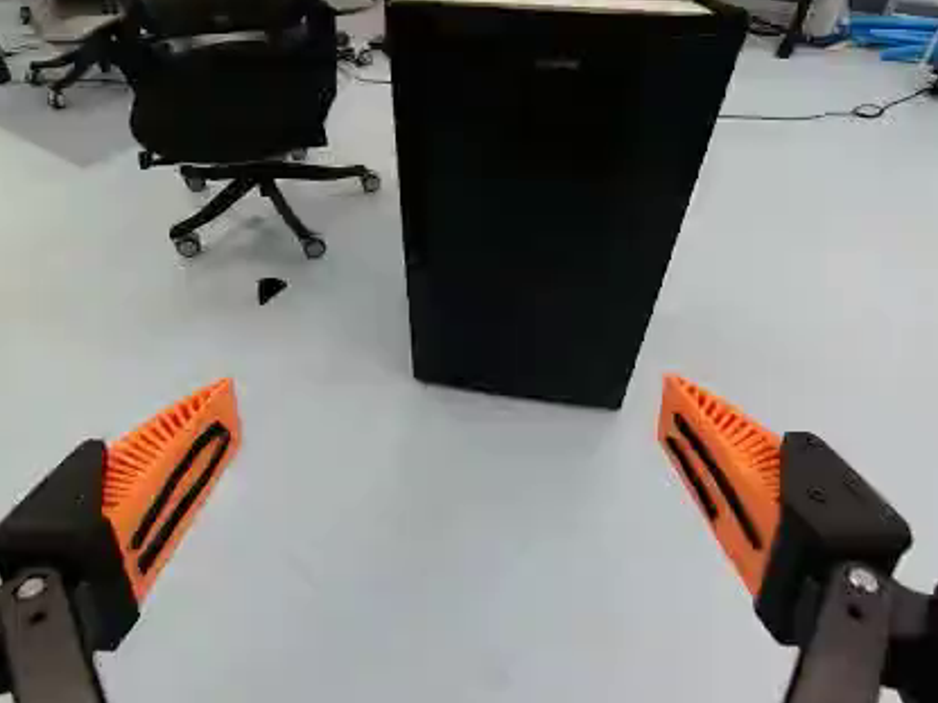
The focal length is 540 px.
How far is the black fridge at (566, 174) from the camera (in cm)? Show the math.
Real size ≈ 44.7 cm
Opposite edges: (397, 157), (691, 187)
Size in the image = √((691 - 397)² + (187 - 157)²) = 296 px
Distance from the camera = focal length × real size / size in the image = 540 × 44.7 / 296 = 81.5 cm
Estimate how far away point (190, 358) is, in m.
1.268
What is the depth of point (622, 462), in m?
1.061
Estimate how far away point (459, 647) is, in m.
0.829
